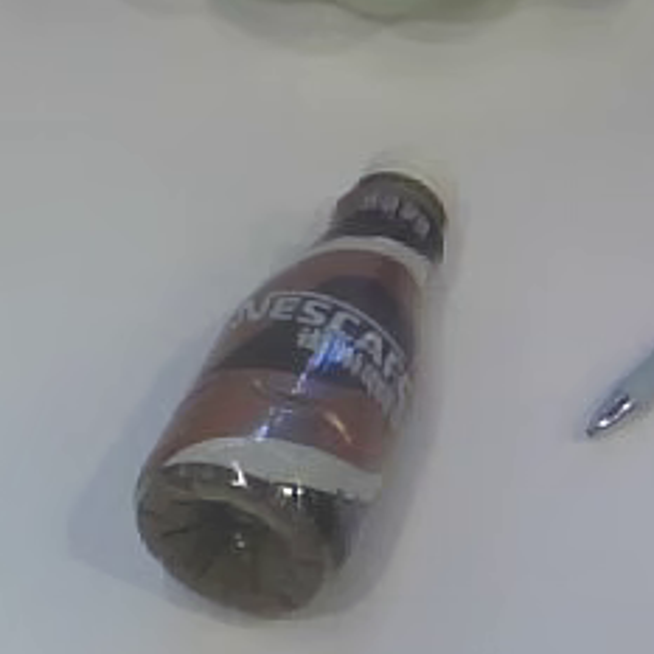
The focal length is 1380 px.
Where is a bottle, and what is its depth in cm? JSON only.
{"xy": [298, 388], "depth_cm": 34.8}
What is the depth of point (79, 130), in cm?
49.3
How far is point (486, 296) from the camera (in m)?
0.45
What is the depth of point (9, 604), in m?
0.38
